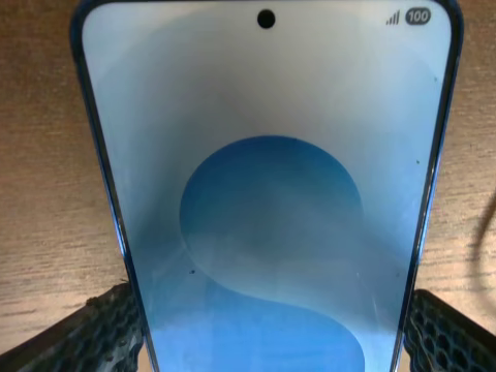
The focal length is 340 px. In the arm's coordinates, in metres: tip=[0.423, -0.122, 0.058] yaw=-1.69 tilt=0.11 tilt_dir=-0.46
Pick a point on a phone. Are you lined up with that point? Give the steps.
Phone: pixel (267, 103)
Where the gripper would land: (277, 305)
Offset right in the image ≈ -0.003 m
Offset up in the image ≈ 0.057 m
Image right, in the arm's axes = (cos(yaw), sin(yaw)) = (cos(-1.69), sin(-1.69)) = (-0.119, -0.993)
Image up, in the arm's axes = (-sin(yaw), cos(yaw)) = (0.993, -0.119)
Move = offset right × image right + offset up × image up = -0.003 × (-0.119, -0.993) + 0.057 × (0.993, -0.119) = (0.057, -0.004) m
New position = tip + move = (0.423, -0.122) + (0.057, -0.004) = (0.480, -0.126) m
Length of the move = √(0.057² + (-0.004)²) = 0.057 m
Lined up (within 0.02 m)? 0.057 ≥ 0.02, so no
